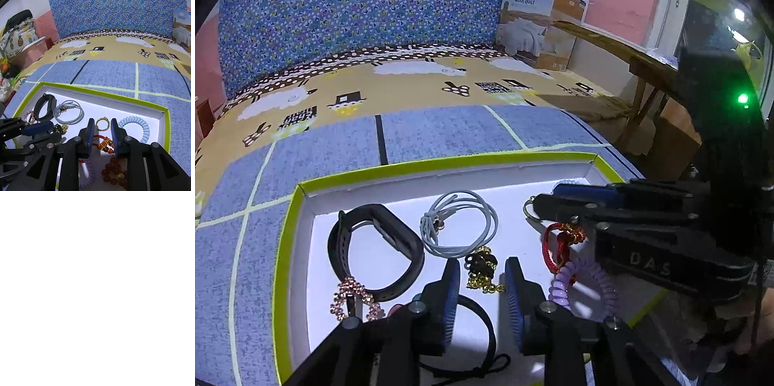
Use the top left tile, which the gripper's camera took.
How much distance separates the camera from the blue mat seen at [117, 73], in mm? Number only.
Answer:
214
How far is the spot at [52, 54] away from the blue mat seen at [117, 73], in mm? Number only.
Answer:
680
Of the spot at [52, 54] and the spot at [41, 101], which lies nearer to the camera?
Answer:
spot at [41, 101]
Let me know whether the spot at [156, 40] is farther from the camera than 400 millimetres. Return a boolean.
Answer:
True
